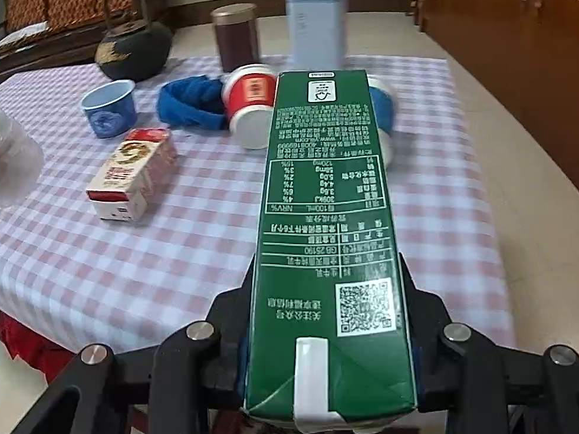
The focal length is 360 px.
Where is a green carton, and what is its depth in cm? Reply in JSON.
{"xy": [329, 343], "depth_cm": 7.5}
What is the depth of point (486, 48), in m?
1.455
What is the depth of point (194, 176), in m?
0.347
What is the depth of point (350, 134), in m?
0.121
